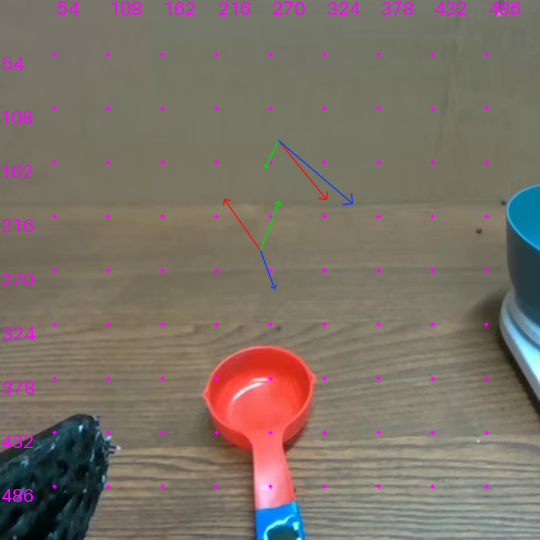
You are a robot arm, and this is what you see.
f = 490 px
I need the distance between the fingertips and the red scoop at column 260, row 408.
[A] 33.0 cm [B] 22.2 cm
B
